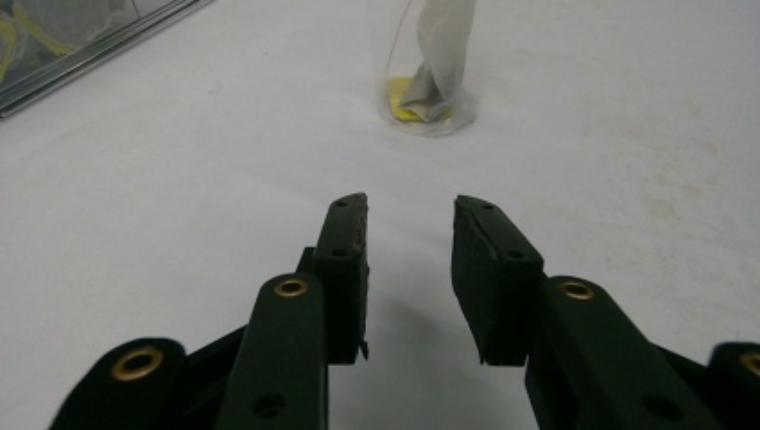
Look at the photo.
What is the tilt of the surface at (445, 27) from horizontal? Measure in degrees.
around 88°
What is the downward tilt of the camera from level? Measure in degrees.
around 51°
